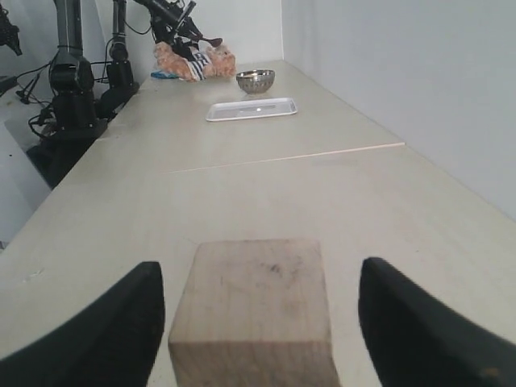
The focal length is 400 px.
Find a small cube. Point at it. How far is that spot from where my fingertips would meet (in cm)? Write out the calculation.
Where the fingertips would meet: at (261, 289), depth ≈ 12.0 cm
Small cube: at (254, 299), depth ≈ 11.7 cm
Forward = object depth - fingertip depth = 11.7 - 12.0 = -0.3 cm
Right of the fingertips ≈ -0.2 cm
Down from the fingertips ≈ 0.2 cm
Total distance = √(forward² + right² + down²) = √((-0.3)² + (-0.2)² + 0.2²) = 0.4 cm
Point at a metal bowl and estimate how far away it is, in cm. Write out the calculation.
Location: (255, 81)
Edge pixels: (237, 81), (273, 81)
Size in the image = 273 - 237 = 36 px
Actual size ≈ 12.6 cm
Depth = focal length × actual size / size in the image = 400 × 12.6 / 36 = 140.0 cm
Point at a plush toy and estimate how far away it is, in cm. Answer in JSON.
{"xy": [194, 60], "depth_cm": 155.6}
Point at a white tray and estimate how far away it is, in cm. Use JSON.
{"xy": [251, 109], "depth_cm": 117.2}
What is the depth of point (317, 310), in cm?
11.1
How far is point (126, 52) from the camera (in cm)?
159.3
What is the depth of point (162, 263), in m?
0.518
